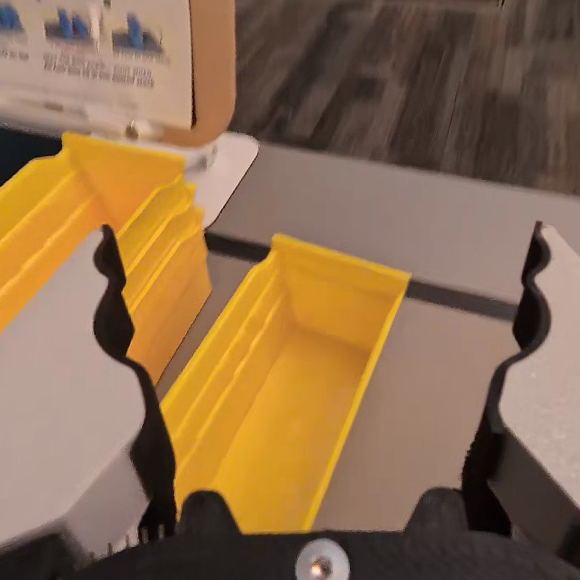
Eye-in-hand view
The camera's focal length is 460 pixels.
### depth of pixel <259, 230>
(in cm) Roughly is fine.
49 cm

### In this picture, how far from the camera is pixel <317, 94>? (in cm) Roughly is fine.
189 cm

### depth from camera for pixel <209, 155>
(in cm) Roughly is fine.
53 cm

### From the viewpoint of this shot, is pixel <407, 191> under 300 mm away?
No

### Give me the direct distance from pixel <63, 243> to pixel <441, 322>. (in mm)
318 mm

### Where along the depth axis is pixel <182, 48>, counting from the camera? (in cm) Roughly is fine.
33 cm

